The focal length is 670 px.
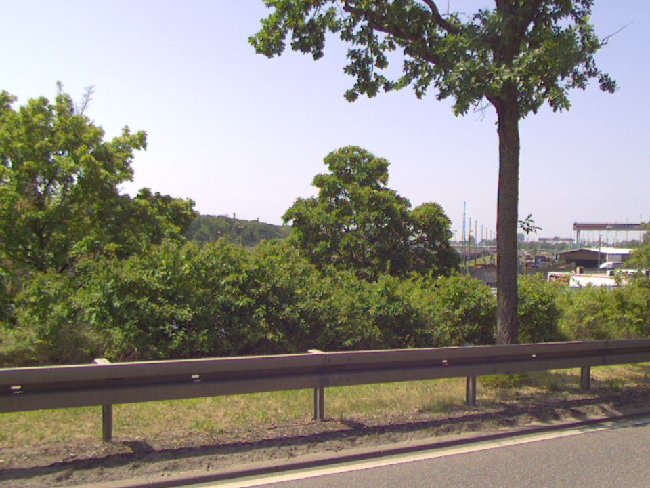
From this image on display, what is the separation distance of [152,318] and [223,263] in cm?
147

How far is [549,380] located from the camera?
831 cm

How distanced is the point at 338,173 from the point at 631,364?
10350 mm

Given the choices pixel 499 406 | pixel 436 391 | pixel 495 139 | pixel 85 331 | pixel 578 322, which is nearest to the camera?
pixel 499 406

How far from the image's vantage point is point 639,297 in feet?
50.9

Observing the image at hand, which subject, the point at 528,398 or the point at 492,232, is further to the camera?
the point at 492,232

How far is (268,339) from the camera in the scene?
33.8 ft

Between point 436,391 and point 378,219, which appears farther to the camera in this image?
point 378,219

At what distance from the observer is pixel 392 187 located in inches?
741

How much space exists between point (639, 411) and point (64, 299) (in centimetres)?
864

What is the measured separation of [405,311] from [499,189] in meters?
3.85

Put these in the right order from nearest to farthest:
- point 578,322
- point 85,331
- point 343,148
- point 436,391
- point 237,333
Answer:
1. point 436,391
2. point 85,331
3. point 237,333
4. point 578,322
5. point 343,148

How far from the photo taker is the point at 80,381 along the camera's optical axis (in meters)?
4.96

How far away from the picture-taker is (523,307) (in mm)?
13207

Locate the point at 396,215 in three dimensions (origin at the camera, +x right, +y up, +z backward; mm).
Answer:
(1986, 746, -18624)

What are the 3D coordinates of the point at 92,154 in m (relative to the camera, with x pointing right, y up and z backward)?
(-3.91, 1.43, -11.33)

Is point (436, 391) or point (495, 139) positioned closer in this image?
point (436, 391)

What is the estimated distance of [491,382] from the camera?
8188mm

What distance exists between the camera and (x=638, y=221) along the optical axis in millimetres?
24820

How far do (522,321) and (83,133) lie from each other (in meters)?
9.28

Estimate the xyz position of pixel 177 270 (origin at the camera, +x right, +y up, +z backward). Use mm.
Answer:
(-2178, -381, -9888)

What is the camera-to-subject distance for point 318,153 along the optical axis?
1939 centimetres

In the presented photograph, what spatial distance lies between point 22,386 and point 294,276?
22.4ft
